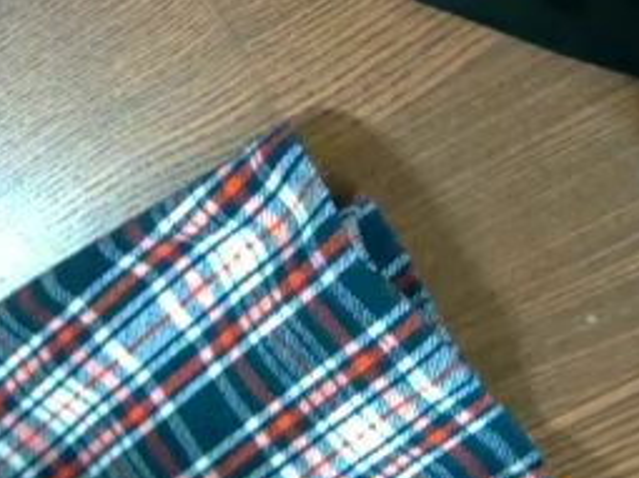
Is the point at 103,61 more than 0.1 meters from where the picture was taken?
Yes.
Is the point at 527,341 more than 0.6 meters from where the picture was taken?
No.
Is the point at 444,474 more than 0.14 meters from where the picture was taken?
Yes.
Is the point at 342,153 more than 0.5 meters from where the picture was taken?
No.
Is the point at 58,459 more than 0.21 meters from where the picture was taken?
Yes.
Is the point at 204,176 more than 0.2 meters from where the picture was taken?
Yes.
